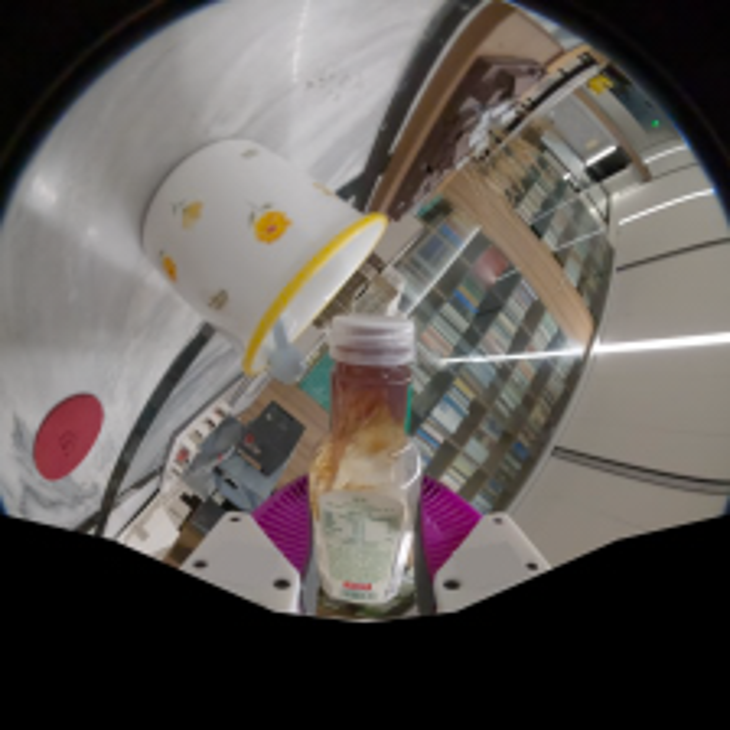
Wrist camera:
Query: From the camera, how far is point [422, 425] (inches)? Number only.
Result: 91.3
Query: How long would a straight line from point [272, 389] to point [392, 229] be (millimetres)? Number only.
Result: 1640
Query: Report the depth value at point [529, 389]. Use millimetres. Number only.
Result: 2587
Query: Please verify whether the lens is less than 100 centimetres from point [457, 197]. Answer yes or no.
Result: No
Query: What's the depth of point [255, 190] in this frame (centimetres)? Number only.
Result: 8.5
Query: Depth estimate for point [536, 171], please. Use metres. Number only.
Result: 2.778
